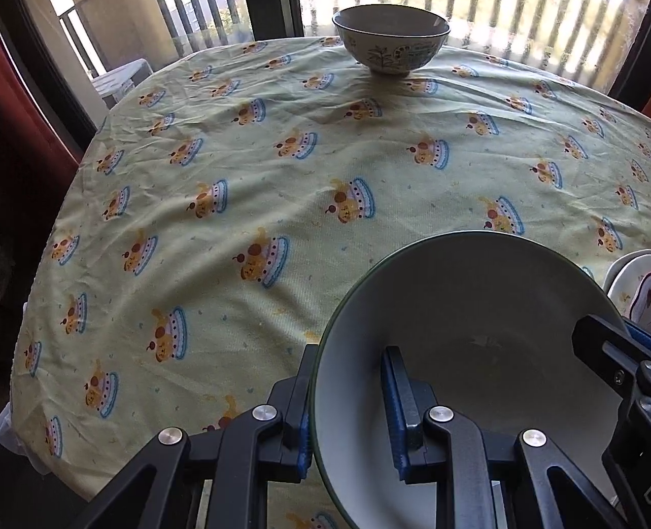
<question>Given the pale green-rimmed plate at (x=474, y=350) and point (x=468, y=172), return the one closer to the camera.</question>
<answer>the pale green-rimmed plate at (x=474, y=350)</answer>
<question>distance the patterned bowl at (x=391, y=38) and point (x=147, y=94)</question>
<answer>about 33.0 centimeters</answer>
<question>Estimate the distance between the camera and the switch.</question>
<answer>not found</answer>
